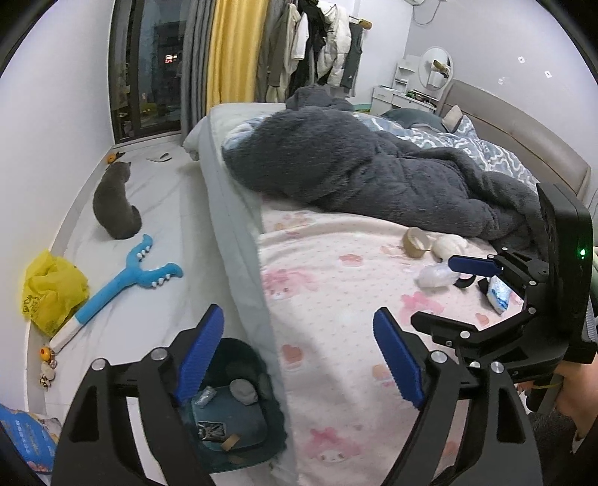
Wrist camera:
depth reading for the point at (397, 311):
9 inches
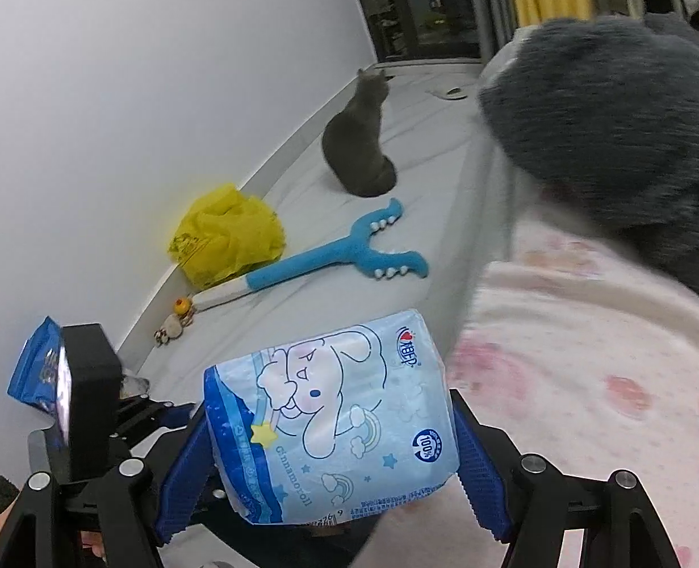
depth reading for the point at (560, 291):
7 inches
